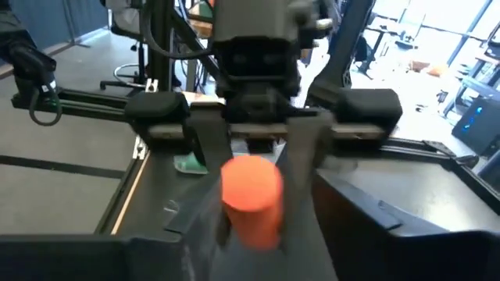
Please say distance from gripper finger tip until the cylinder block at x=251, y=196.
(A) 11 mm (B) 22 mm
(A) 11 mm
